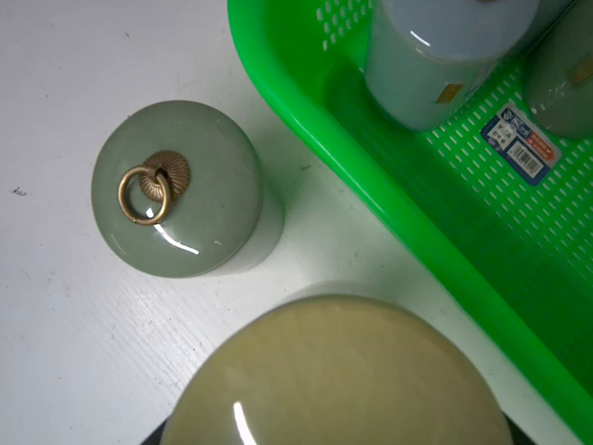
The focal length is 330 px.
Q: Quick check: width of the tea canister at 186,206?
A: I'd put it at 7.7 centimeters.
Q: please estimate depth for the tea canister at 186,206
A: It's about 14.6 centimeters away.
